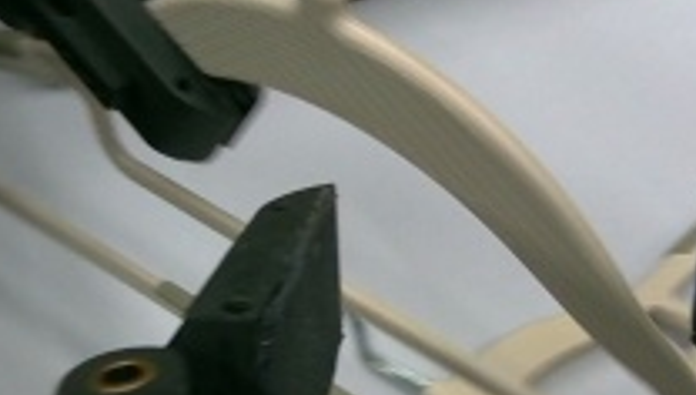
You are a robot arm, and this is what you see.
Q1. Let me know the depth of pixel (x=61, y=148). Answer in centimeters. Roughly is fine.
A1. Maybe 36 centimeters.

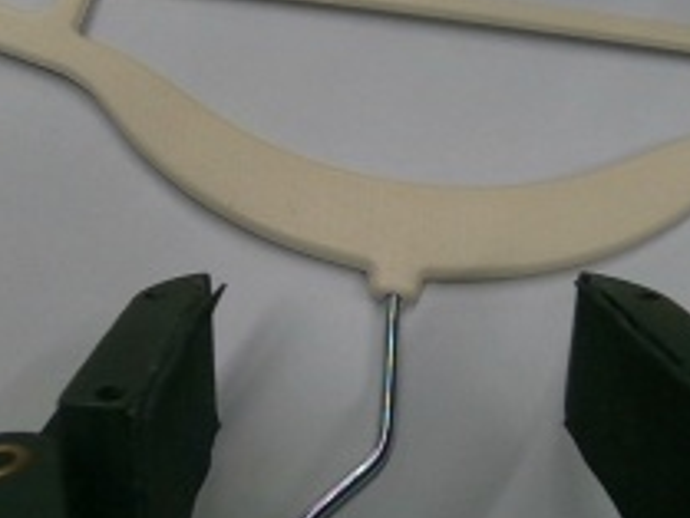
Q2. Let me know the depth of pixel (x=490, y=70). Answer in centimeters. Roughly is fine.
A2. Maybe 15 centimeters.

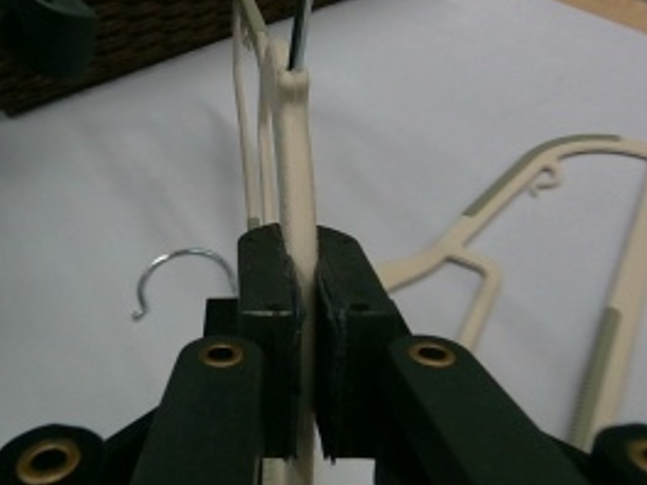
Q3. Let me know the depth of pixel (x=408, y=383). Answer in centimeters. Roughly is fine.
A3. Maybe 7 centimeters.

